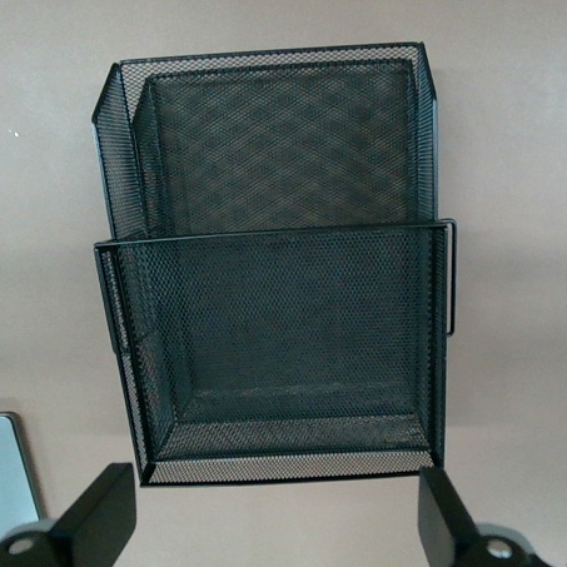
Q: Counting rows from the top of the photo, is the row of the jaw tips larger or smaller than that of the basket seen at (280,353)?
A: larger
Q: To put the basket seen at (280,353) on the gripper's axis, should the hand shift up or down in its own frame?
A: down
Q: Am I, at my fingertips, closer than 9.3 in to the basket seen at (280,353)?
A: nope
